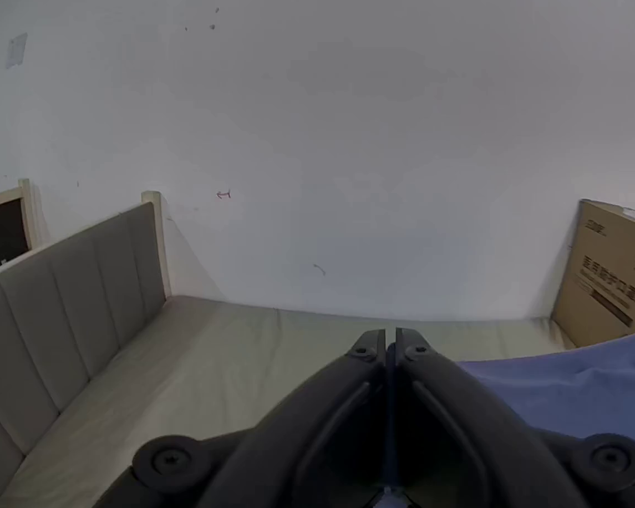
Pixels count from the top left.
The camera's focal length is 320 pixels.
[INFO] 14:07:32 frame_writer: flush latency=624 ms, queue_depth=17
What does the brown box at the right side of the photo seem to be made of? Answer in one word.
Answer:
Cardboard
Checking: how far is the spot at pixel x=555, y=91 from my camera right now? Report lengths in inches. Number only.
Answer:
28.6
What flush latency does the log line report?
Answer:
The log line reports a flush latency of 624 ms.
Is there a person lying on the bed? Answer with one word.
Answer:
No
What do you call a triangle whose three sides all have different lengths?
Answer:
A scalene triangle
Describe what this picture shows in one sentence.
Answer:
A dark two-fingered gripper points toward a bed with a grey padded headboard, with a blue-purple cloth and a brown box on the right, against a pale marked wall.
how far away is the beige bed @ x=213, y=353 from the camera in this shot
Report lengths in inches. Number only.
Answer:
34.8
